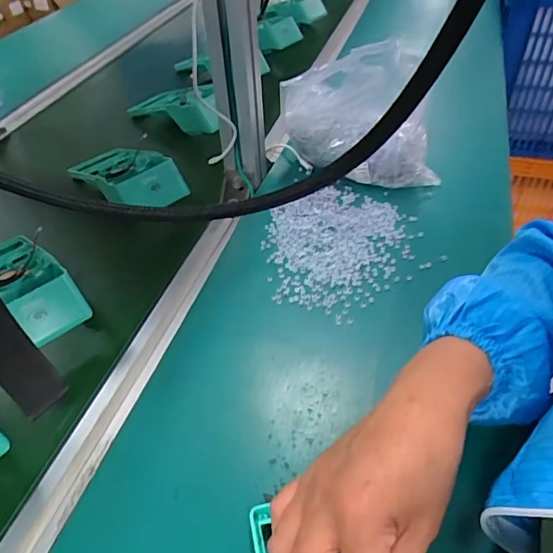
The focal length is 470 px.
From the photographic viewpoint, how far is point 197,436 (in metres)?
0.367

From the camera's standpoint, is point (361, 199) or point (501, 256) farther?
point (361, 199)

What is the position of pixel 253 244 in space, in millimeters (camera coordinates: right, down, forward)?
(-25, -35, 520)

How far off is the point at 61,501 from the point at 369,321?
292 mm

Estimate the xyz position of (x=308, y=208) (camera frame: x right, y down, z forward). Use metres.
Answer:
(0.037, -0.080, 0.557)

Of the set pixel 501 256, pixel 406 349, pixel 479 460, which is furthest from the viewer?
pixel 406 349

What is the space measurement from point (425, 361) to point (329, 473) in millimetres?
93

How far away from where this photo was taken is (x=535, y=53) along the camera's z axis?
105.2 centimetres

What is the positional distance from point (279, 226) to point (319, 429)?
249 mm

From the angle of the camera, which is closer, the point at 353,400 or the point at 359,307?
the point at 353,400

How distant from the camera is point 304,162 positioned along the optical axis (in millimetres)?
638

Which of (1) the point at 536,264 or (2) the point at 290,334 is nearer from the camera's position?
(1) the point at 536,264

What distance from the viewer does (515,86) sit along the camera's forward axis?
1109mm

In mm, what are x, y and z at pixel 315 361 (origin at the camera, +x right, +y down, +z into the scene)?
(34, 75, 417)

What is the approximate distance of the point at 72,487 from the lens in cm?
34.5

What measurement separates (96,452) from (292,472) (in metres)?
0.150

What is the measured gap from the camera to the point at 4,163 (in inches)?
29.64

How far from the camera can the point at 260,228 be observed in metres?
0.536

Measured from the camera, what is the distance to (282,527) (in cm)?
26.1

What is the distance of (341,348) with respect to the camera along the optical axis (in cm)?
42.6

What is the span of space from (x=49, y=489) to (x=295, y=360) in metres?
0.213

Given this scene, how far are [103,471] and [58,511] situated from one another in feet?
0.120

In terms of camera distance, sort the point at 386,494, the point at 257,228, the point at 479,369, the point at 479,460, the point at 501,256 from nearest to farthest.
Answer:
the point at 386,494 < the point at 479,369 < the point at 479,460 < the point at 501,256 < the point at 257,228
